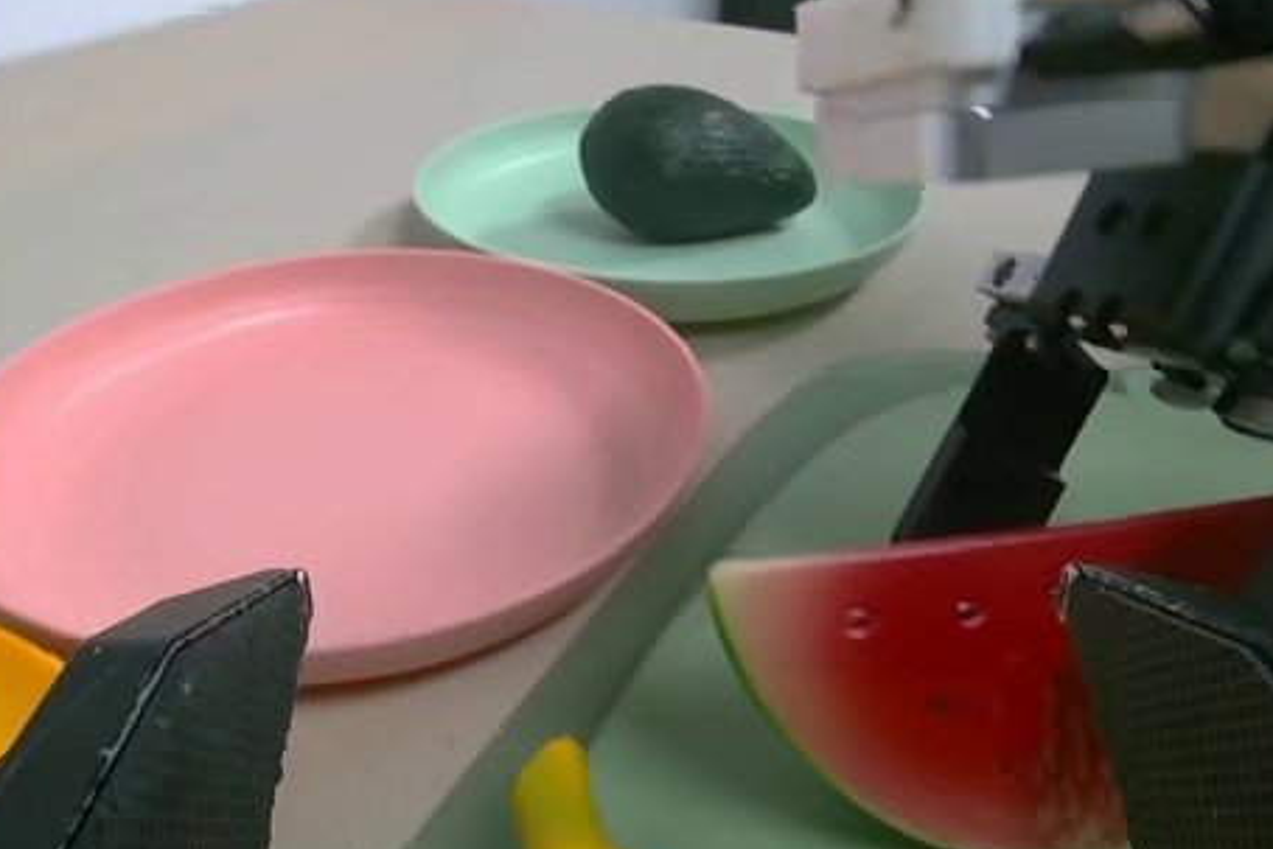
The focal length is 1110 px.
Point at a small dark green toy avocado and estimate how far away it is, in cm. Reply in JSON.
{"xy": [696, 158], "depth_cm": 37.6}
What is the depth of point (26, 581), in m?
0.245
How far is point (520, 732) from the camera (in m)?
0.218
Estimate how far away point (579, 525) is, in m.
0.266
